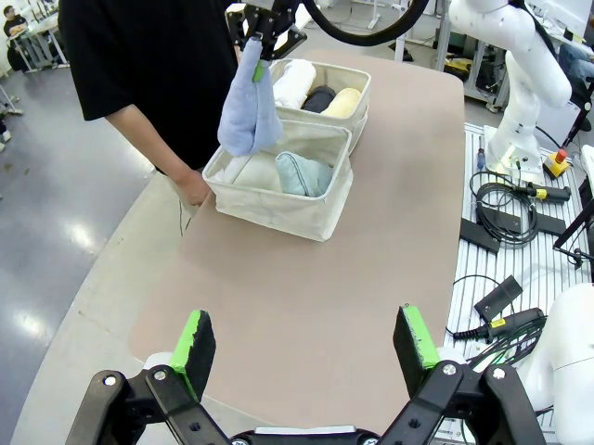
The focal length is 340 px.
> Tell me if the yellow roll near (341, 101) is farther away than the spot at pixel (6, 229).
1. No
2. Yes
1
